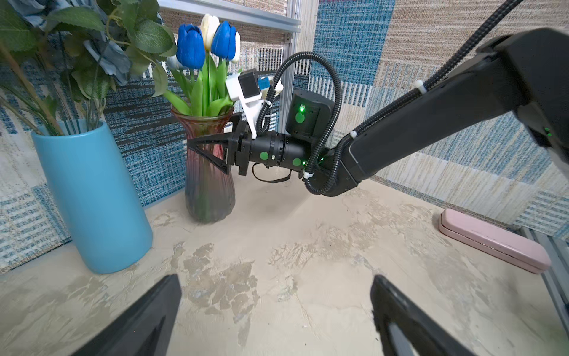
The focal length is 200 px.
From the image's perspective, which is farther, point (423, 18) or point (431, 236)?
point (423, 18)

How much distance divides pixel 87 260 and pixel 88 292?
44mm

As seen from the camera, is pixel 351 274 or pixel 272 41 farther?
pixel 272 41

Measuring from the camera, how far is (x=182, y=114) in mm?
303

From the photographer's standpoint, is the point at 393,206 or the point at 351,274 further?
the point at 393,206

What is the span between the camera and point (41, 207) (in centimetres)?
34.8

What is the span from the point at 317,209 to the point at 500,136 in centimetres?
44.9

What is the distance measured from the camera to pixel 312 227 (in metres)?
0.443

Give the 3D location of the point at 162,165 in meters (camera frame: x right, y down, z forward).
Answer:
(-0.276, -0.015, 0.499)

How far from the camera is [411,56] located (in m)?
0.510

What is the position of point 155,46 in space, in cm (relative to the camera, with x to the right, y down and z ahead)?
(-14.5, -14.4, 24.4)

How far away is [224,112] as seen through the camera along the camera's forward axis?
0.321 metres

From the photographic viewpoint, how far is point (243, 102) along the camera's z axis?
0.300 m

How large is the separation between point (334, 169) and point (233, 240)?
23.8 centimetres

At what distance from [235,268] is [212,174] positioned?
6.34 inches

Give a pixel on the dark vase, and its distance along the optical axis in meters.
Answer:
[209,190], 0.375 meters

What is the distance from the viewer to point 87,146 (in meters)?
0.243

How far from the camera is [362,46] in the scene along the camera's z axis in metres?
0.569
